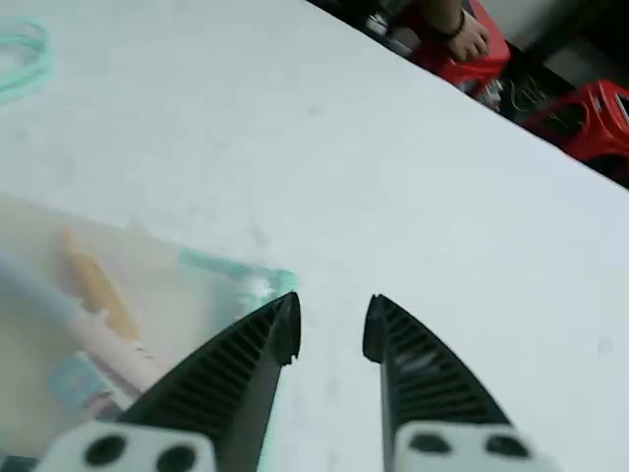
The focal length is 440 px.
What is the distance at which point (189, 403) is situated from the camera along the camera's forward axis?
0.088 meters

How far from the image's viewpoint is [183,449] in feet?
0.241

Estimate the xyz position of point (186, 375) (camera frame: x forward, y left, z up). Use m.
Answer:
(0.096, 0.030, -0.030)

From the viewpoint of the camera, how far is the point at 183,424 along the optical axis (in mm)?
83

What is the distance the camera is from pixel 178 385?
0.304ft

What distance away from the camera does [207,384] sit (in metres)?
0.094

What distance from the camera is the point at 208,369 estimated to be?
0.099 m

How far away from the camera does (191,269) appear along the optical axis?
0.265 meters

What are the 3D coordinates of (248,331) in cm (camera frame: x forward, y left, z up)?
(11.4, 2.0, -2.5)

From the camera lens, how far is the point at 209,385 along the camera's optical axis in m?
0.094

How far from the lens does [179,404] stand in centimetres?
8.8

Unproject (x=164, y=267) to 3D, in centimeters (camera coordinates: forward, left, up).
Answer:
(25.9, 9.4, -1.8)
